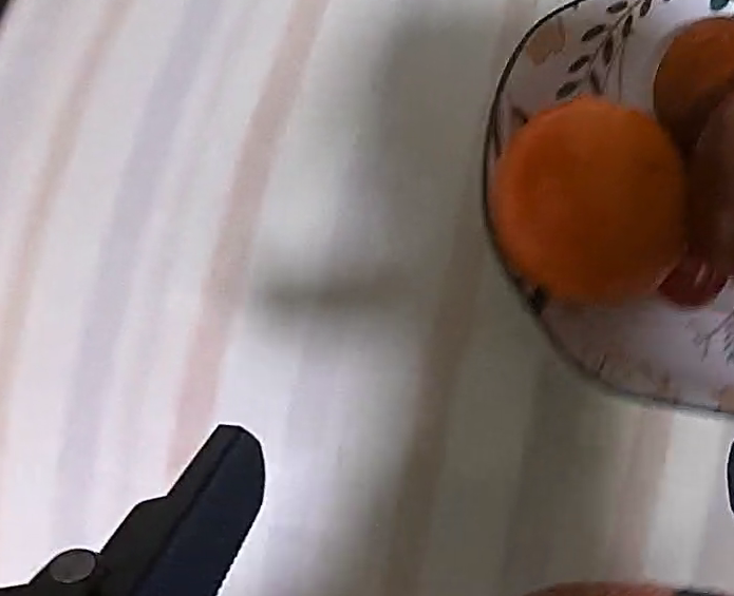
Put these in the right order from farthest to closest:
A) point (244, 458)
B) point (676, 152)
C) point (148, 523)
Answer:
point (676, 152) > point (244, 458) > point (148, 523)

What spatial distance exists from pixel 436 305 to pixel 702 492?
122mm

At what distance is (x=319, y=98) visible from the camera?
9.24 inches

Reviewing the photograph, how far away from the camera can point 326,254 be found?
8.97 inches

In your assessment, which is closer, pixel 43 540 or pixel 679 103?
pixel 679 103

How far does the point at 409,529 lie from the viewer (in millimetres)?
216

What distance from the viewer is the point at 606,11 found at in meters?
0.21

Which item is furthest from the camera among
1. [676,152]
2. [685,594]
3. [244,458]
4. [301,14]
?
[301,14]

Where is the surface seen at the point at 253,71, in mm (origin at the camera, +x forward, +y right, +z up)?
(238, -46, 86)

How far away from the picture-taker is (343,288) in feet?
0.74

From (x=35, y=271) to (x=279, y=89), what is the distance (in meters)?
0.12

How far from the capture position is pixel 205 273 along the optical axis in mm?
230

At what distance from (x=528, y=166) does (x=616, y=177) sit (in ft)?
0.08

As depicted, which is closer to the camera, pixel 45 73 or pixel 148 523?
pixel 148 523

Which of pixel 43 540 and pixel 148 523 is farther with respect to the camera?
pixel 43 540

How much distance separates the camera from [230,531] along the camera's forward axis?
0.11 m

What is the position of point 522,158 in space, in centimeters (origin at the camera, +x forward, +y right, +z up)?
(17.4, 4.3, 3.9)

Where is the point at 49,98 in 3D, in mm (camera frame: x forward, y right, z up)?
(242, -138, 79)

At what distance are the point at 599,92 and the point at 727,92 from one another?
2.24 inches

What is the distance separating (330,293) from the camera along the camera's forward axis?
22.6 cm

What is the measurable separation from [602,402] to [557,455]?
0.03 metres

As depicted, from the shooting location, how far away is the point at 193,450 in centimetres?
22.3

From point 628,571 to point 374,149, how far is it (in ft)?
0.60
